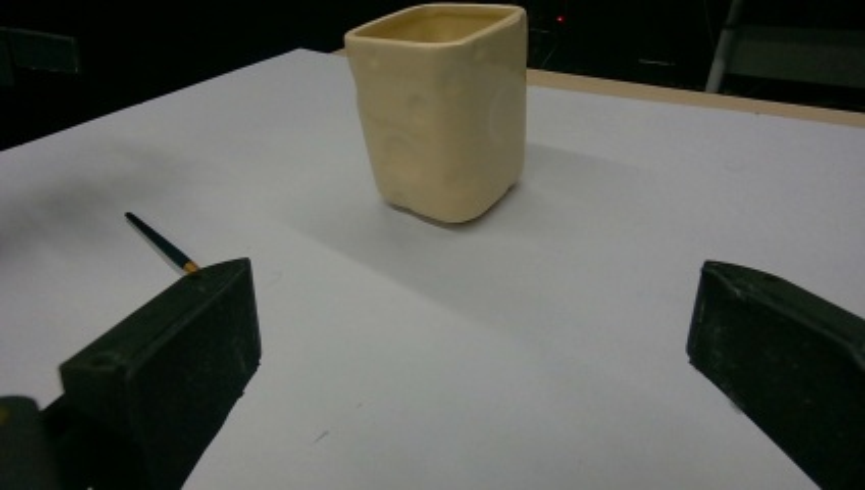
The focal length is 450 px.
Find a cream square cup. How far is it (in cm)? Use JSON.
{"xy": [443, 109], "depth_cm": 22.5}
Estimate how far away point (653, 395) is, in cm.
17.8
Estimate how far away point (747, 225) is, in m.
0.251
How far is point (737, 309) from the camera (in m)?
0.069
